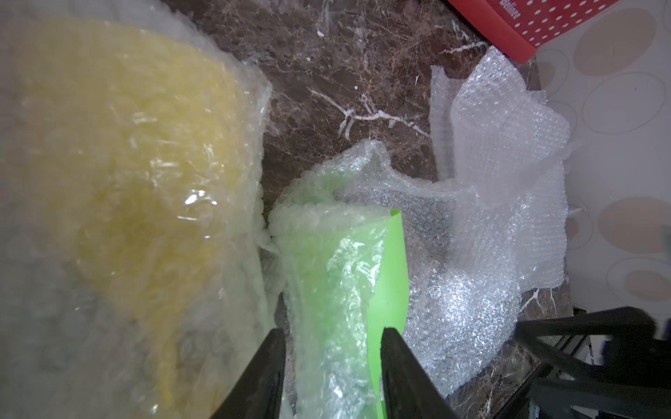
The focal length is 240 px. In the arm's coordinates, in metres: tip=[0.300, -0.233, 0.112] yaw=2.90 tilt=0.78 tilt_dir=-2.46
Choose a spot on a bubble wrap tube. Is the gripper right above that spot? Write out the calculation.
Bubble wrap tube: at (89, 68)
Spot straight below the gripper: (264, 293)
Error right in the picture ≈ -0.083 m
Error up in the picture ≈ 0.090 m
Picture right, in the arm's axes = (cos(yaw), sin(yaw)) = (cos(2.90), sin(2.90)) = (-0.971, 0.239)
Picture up, in the arm's axes = (-sin(yaw), cos(yaw)) = (-0.239, -0.971)
Move = error right × picture right + error up × picture up = -0.083 × (-0.971, 0.239) + 0.090 × (-0.239, -0.971) = (0.059, -0.107) m
Goal = tip + move = (0.300, -0.233) + (0.059, -0.107) = (0.359, -0.340) m
Distance to move = √(0.059² + (-0.107)²) = 0.122 m
Lined up (within 0.02 m)? 0.122 ≥ 0.02, so no
